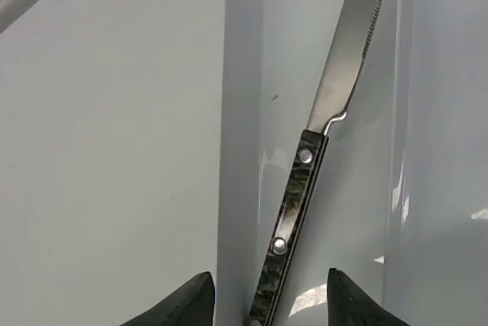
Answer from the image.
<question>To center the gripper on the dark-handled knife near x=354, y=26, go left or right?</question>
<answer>right</answer>
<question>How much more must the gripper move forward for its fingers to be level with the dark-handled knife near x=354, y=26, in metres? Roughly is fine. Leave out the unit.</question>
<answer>0.12</answer>
